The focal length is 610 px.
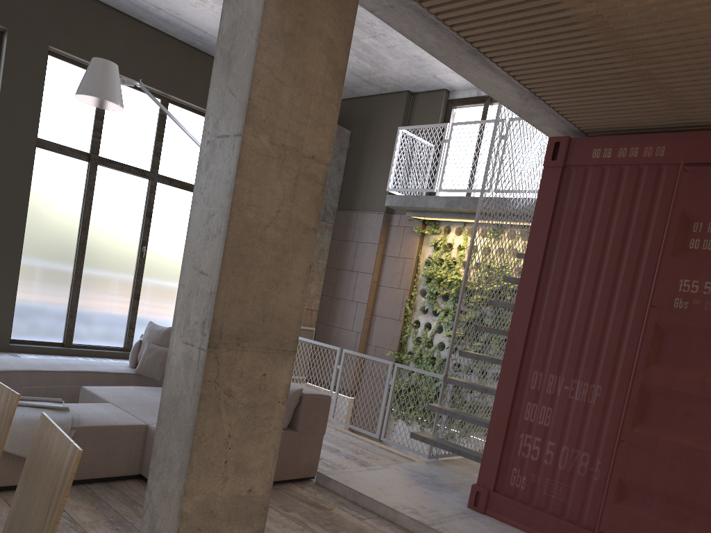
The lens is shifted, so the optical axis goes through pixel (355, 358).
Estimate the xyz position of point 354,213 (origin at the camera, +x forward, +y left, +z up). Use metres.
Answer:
(10.52, 0.02, 2.50)

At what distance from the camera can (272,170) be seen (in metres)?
2.79

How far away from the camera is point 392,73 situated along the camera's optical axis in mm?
9276

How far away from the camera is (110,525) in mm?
3789

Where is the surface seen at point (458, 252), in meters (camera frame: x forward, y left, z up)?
(9.31, -1.58, 1.62)

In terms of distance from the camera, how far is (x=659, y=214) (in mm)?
4271

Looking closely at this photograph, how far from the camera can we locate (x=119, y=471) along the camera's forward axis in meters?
4.50

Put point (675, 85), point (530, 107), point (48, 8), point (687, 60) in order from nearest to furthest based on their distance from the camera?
point (687, 60)
point (675, 85)
point (530, 107)
point (48, 8)

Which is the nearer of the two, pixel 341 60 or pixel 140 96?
pixel 341 60

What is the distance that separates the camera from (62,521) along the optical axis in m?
3.71

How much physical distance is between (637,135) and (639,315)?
1.30m

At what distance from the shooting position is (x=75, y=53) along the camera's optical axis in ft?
28.0

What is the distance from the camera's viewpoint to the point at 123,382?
6.43 meters

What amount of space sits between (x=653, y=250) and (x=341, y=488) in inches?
119

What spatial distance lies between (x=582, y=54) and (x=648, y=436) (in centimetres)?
249

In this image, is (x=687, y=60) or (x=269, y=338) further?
(x=687, y=60)

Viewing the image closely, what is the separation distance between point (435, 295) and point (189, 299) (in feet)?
22.9

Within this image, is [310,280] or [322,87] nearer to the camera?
[322,87]

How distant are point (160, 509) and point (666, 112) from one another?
3999 mm

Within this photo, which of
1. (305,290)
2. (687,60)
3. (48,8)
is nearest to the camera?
(305,290)

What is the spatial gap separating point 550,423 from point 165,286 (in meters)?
7.61

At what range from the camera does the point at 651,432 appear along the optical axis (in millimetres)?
4194

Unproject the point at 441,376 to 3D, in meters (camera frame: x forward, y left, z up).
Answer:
(6.67, -0.95, -0.20)
